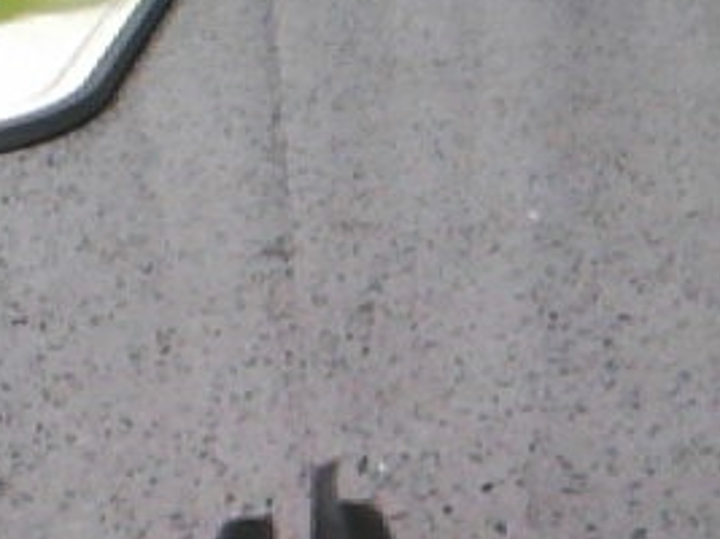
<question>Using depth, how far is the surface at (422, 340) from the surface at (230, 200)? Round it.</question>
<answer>~0.09 meters</answer>
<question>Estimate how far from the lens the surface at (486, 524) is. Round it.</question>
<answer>~0.24 meters</answer>
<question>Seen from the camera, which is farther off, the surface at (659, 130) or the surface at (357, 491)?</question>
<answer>the surface at (659, 130)</answer>
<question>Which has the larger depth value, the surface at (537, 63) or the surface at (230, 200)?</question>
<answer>the surface at (537, 63)</answer>
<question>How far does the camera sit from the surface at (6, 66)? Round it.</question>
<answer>~0.43 meters</answer>
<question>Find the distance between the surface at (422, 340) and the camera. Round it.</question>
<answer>~0.29 meters</answer>
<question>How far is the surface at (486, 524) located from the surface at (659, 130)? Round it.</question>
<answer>~0.18 meters</answer>
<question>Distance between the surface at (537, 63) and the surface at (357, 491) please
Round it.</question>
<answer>~0.22 meters</answer>
